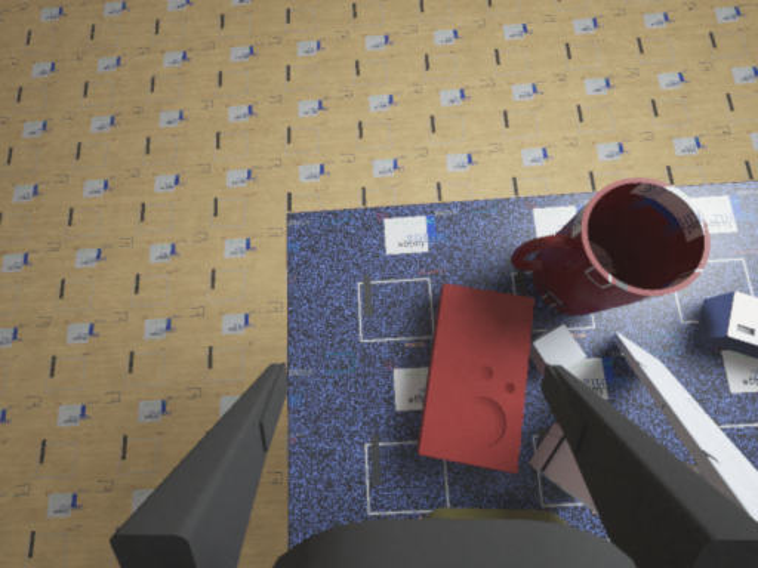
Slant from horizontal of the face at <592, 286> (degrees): 89°
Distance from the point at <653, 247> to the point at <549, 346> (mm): 115 mm
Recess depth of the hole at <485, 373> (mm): 3 mm
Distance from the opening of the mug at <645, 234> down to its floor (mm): 111 mm
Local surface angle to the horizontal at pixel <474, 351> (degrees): 0°
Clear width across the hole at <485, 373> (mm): 12 mm
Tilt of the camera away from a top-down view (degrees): 13°
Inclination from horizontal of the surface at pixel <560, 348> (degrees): 0°
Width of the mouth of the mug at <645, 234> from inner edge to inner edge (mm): 79 mm
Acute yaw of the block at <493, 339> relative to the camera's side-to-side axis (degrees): 80°
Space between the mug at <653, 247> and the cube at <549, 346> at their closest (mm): 18 mm
